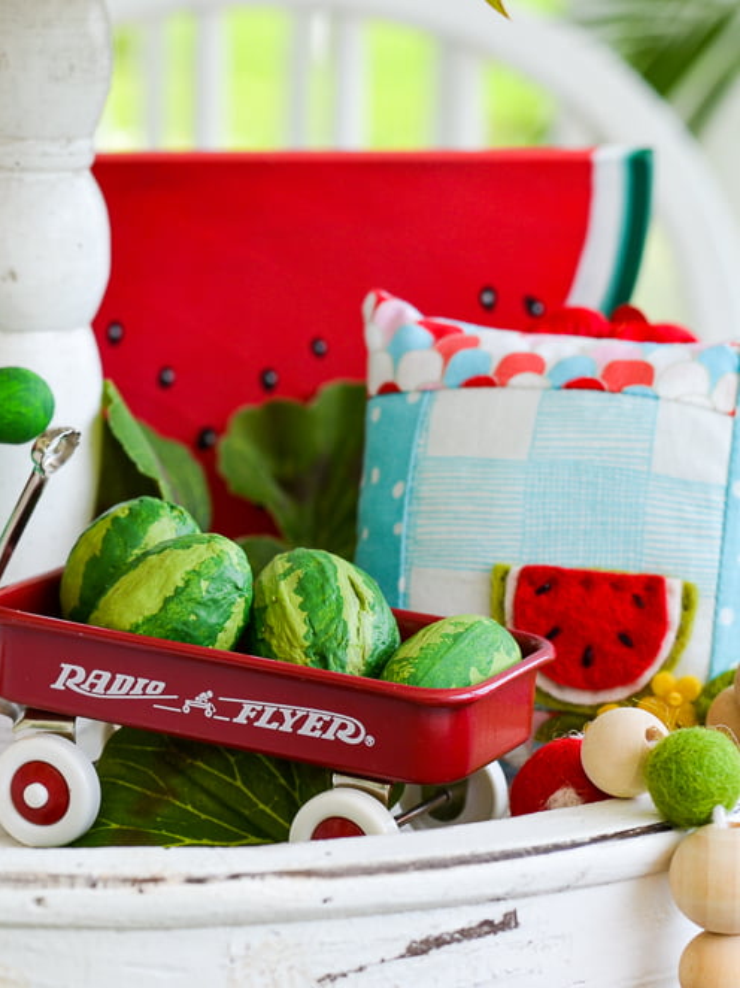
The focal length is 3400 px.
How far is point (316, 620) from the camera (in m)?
0.727
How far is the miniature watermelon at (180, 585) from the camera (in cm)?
72.9
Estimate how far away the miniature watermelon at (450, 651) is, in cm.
71.9
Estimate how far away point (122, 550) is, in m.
0.754
